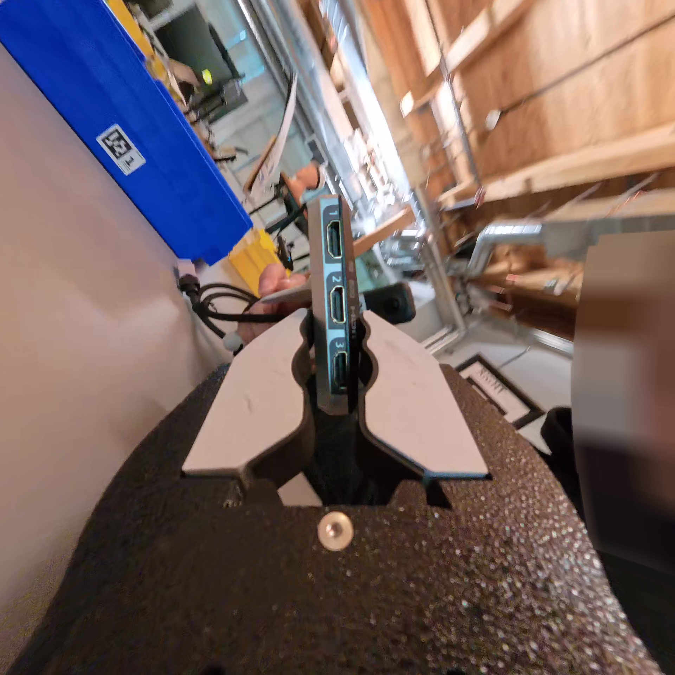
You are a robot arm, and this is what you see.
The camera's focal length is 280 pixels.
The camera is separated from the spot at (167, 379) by 8.4 inches.
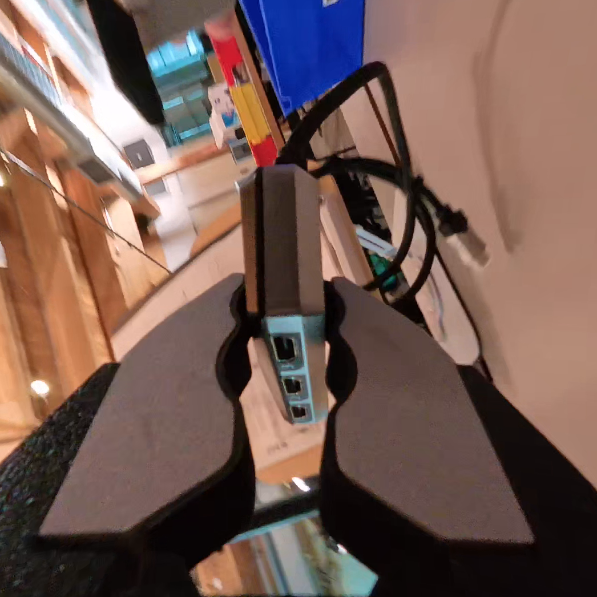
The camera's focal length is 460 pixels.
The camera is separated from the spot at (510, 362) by 16.5 inches.
